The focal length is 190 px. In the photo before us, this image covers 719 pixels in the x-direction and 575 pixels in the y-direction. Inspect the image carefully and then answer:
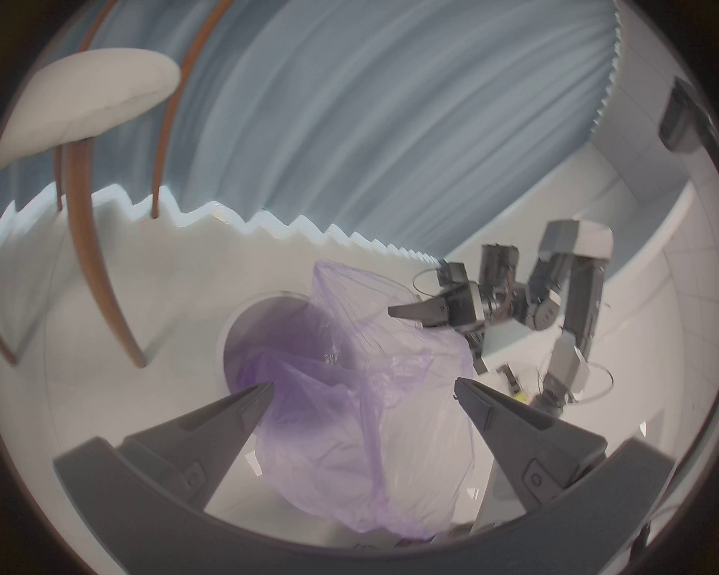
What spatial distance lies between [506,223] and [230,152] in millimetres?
2733

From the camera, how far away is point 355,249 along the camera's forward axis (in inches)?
42.89

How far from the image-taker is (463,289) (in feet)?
0.701

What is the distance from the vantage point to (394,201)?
98.1cm

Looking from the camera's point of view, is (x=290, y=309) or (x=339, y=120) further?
(x=339, y=120)

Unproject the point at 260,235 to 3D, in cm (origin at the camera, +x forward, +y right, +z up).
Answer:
(65.8, -36.5, 19.7)

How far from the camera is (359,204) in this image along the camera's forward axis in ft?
3.053

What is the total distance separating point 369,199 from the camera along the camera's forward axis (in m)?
0.911

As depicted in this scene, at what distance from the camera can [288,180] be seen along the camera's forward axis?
61.7 cm

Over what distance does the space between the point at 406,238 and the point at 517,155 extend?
1074 millimetres

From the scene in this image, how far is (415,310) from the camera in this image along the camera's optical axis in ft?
0.743

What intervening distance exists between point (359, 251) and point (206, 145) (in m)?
0.874

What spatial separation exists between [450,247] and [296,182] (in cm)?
208.6

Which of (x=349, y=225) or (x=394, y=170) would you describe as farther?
(x=349, y=225)

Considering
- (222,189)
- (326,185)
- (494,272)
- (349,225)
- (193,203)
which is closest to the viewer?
(494,272)

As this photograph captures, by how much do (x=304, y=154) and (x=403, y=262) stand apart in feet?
3.633

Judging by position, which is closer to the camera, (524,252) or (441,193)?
(441,193)

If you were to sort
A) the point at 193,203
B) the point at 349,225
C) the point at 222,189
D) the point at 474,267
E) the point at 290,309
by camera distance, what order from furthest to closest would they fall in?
the point at 474,267 > the point at 349,225 > the point at 222,189 > the point at 193,203 > the point at 290,309

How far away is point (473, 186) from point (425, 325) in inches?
54.59

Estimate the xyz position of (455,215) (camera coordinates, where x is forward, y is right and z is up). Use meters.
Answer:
(1.449, 0.806, 0.605)

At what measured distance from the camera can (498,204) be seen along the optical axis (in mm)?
1670

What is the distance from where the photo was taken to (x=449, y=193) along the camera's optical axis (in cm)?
111.7

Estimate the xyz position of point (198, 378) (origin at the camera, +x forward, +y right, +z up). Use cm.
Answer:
(30.7, -33.3, -18.8)
